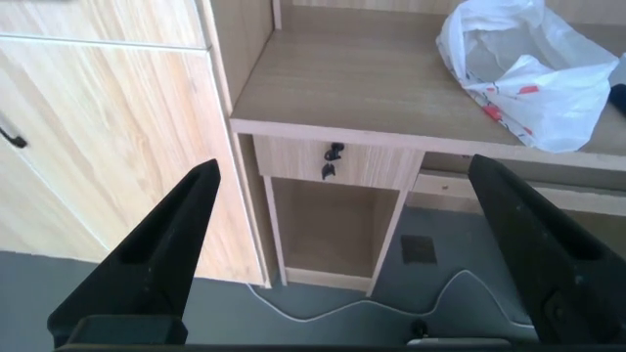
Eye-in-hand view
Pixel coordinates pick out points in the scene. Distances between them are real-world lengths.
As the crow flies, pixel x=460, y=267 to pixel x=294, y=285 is 54.9 centimeters.
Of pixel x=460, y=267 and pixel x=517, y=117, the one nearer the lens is pixel x=517, y=117.
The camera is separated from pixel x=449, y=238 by 112.0 centimeters.
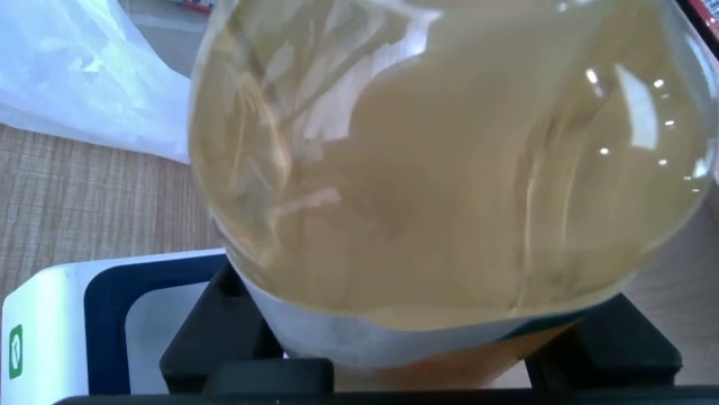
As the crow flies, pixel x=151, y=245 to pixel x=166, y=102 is 8.8 centimeters.
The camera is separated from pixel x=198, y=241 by 23.2 centimeters.
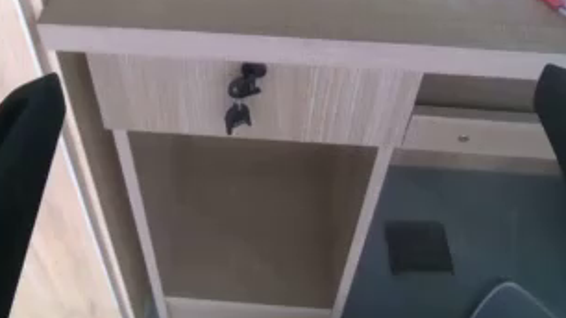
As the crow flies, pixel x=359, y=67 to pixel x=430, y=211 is 73.0 centimeters.
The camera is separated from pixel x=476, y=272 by 110.5 centimeters.
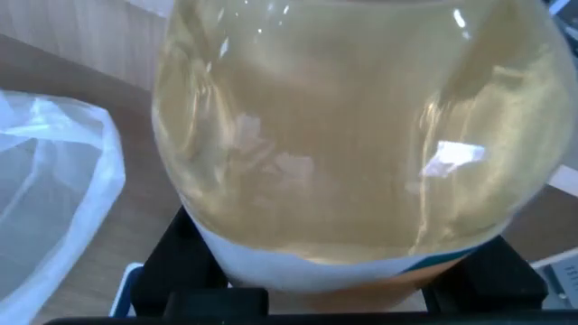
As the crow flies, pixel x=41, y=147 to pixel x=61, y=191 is 6.6 centimeters.
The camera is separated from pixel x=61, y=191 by 35.0 centimeters.
